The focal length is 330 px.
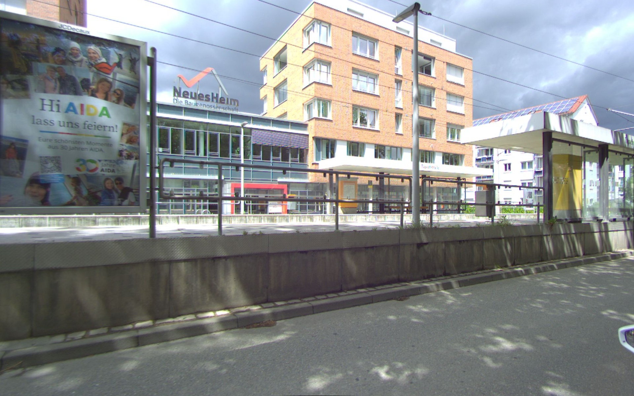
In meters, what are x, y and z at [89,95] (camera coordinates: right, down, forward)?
(-2.39, -1.05, 3.39)

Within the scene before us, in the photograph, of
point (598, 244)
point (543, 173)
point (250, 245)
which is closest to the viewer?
point (250, 245)

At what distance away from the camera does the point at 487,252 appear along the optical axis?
6.96 metres

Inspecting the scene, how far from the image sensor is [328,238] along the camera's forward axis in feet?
16.0

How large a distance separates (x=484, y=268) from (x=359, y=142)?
2065 cm

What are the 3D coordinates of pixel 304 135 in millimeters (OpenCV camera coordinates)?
(-1107, -4657, 24123)

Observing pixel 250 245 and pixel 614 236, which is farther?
pixel 614 236

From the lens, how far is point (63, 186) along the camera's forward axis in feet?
10.9

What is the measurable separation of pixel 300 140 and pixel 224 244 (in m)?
20.4

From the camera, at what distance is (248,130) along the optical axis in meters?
22.3

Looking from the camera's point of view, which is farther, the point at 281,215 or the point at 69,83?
the point at 281,215

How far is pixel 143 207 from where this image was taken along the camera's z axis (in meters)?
3.72

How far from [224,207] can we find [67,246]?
1803 centimetres

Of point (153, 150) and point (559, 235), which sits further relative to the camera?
point (559, 235)

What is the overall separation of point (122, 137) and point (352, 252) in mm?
3414

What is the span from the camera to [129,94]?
11.8 ft

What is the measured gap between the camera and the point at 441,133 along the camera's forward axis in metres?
30.7

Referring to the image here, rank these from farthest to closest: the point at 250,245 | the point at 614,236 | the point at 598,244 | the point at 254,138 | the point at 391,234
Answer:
the point at 254,138
the point at 614,236
the point at 598,244
the point at 391,234
the point at 250,245

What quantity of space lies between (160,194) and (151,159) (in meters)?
0.41

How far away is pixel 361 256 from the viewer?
5130 mm

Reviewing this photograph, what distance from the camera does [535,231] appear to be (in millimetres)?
7983

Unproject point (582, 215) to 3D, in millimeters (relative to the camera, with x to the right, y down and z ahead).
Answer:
(7885, 428, 9741)

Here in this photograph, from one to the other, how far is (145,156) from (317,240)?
244 centimetres
